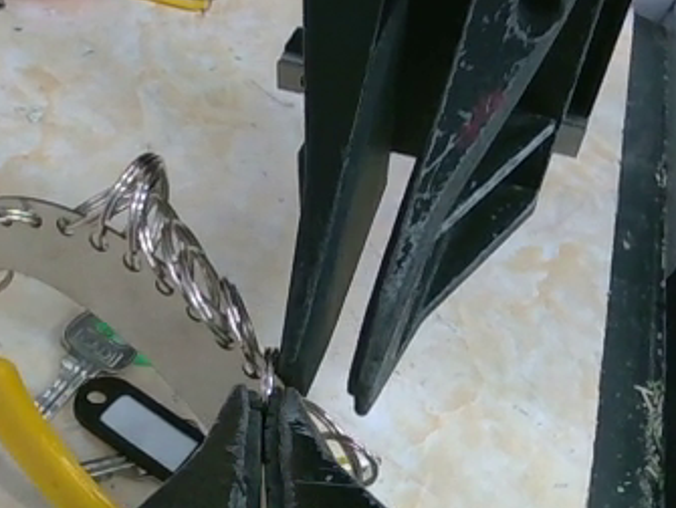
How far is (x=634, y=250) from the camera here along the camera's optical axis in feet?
1.490

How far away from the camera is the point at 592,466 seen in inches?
12.06

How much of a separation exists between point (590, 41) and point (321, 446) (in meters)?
0.122

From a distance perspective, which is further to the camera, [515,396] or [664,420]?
[664,420]

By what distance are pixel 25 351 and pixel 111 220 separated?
122 millimetres

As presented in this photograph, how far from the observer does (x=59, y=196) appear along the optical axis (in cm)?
30.0

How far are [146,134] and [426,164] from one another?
0.732 ft

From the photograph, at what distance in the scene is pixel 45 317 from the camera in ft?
0.852

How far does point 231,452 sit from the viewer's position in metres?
0.107

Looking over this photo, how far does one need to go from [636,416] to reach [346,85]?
10.52 inches

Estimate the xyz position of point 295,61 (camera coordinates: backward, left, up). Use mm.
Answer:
(-210, 11, 50)

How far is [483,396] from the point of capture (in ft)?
1.021

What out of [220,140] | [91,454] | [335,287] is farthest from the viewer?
[220,140]

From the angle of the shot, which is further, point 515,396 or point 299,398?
point 515,396

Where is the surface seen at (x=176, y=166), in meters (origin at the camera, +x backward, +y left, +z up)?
(-0.337, 0.070, 0.038)

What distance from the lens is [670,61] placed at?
64.7 centimetres

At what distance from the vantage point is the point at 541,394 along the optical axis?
0.324 m
